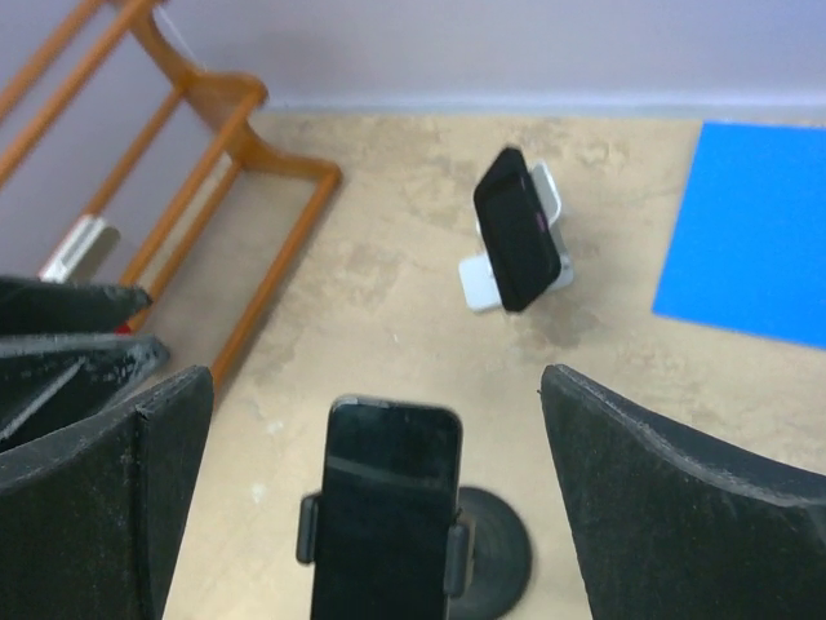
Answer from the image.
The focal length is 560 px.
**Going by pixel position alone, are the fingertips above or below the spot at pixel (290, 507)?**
Above.

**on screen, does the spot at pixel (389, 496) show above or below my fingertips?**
Below.

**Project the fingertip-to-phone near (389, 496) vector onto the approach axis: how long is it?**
2.3 cm.

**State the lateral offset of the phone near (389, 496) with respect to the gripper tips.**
Right by 0.5 cm.

